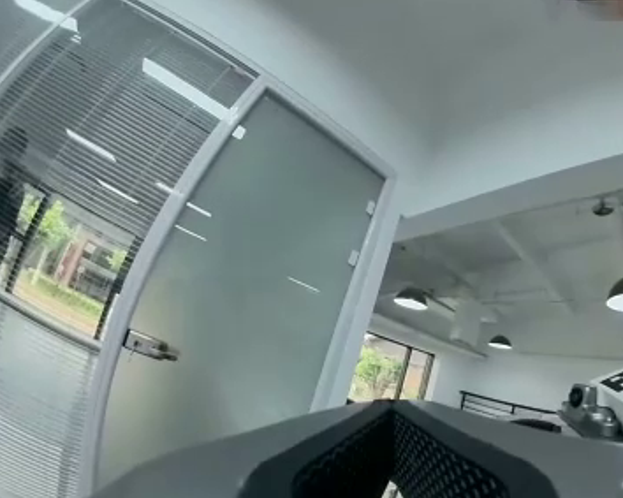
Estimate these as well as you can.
Pixel <581, 106> and pixel <469, 377> differ in depth, and the closer of them is pixel <581, 106>.
Pixel <565, 183> and pixel <300, 208> differ in depth, and the closer of them is pixel <565, 183>.
Pixel <338, 282> and the door at pixel <250, 305> differ in depth, and the closer of them is the door at pixel <250, 305>.
From the viewpoint of this photo, pixel <301, 395> is 1.23 metres away.
Measured from the camera, pixel <504, 134> is 1.19 metres away.
